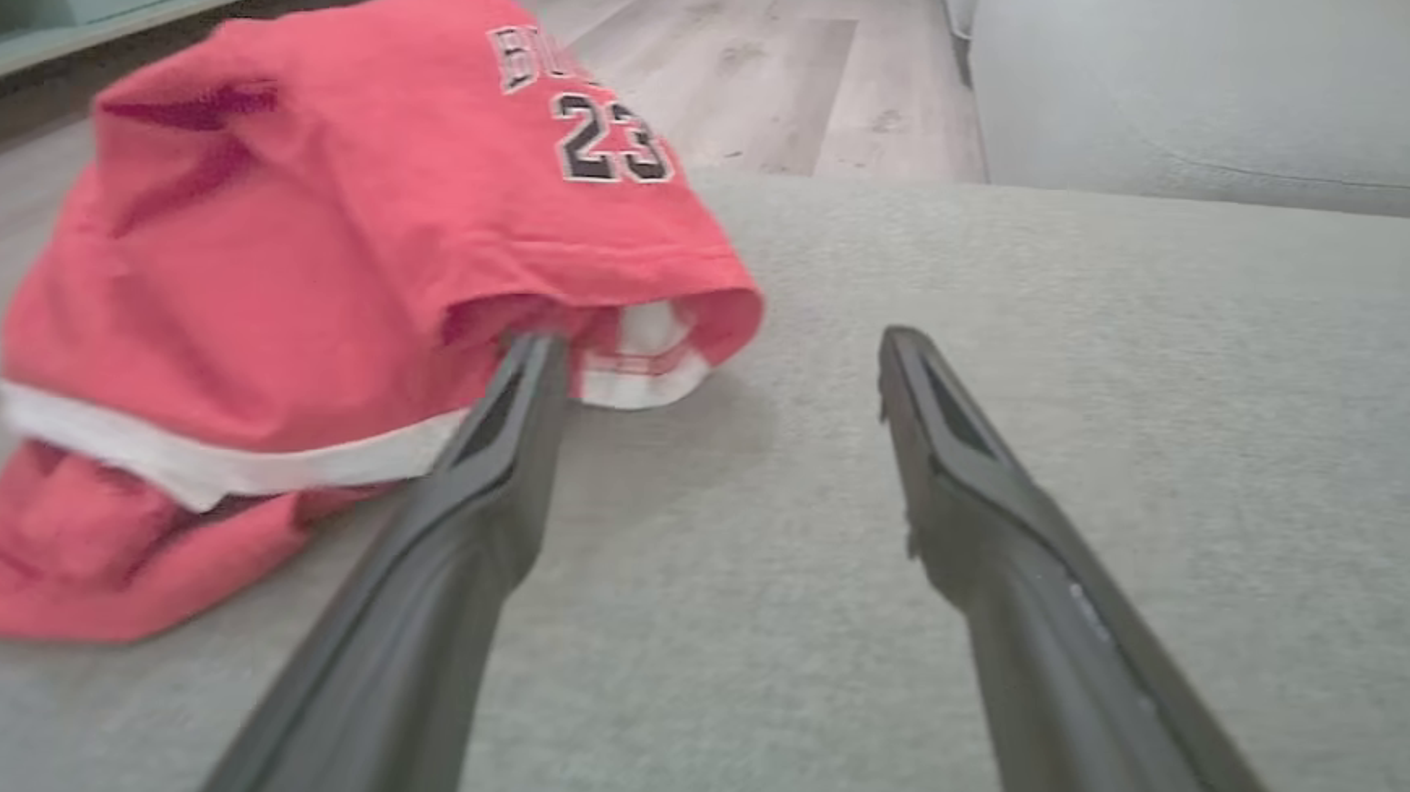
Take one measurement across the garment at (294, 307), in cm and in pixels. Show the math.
Real size ≈ 12.9 cm
Opposite edges: (181, 54), (377, 491)
Size in pixels = sqrt((377 - 181)^2 + (491 - 54)^2) = 479 px
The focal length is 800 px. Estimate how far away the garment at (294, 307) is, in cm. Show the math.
Depth = focal length * real size / size in pixels = 800 * 12.9 / 479 = 21.5 cm
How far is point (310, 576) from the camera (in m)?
0.205
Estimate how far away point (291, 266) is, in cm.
21.1
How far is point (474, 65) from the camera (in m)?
0.231
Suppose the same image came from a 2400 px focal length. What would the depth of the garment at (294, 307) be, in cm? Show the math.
Depth = focal length * real size / size in pixels = 2400 * 12.9 / 479 = 64.6 cm
